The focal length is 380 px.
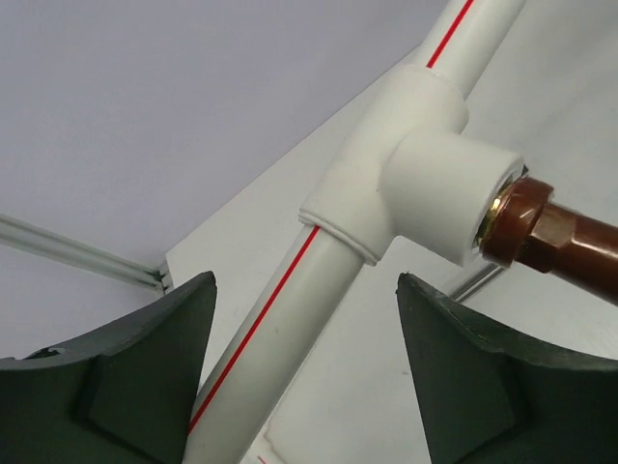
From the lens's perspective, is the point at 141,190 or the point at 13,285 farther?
the point at 141,190

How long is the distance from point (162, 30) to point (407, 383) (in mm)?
519

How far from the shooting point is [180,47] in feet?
1.572

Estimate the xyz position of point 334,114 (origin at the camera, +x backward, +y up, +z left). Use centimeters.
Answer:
(-66.1, 21.5, -3.9)

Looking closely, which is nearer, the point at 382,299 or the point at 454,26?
the point at 454,26

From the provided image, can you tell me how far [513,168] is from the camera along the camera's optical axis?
4.08 inches

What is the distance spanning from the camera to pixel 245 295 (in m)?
0.604

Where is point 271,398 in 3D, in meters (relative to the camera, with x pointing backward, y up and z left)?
(-0.118, -0.050, 0.013)

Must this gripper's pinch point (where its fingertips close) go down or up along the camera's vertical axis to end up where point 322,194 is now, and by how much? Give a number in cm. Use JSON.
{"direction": "up", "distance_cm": 3.1}

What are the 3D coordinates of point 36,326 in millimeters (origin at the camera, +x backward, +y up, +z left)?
(-509, -120, 375)

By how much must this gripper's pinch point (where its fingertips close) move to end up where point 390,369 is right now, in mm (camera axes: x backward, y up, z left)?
(-315, -144, -98)

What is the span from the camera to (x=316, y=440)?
0.473m

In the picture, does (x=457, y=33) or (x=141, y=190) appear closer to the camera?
(x=457, y=33)

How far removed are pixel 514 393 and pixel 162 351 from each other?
0.266 feet

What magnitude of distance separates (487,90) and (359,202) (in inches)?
21.09

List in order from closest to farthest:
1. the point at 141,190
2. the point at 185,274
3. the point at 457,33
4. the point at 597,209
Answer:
the point at 457,33 < the point at 597,209 < the point at 141,190 < the point at 185,274

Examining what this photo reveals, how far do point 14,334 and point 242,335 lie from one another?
514 mm

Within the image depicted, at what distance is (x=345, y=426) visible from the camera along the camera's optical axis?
46.4 cm

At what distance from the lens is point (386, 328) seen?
485mm

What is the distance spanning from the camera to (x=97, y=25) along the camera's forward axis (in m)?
0.426

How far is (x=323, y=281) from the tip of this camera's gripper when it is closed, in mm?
35

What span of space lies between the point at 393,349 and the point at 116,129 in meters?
0.474

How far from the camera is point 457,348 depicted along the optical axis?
9.0 centimetres

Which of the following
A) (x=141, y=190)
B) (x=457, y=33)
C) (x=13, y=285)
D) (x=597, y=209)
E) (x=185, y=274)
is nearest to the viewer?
(x=457, y=33)

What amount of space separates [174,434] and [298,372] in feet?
1.410

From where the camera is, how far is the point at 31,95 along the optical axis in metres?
0.447

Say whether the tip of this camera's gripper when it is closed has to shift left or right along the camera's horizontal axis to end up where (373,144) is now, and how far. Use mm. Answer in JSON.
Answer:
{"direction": "right", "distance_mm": 21}
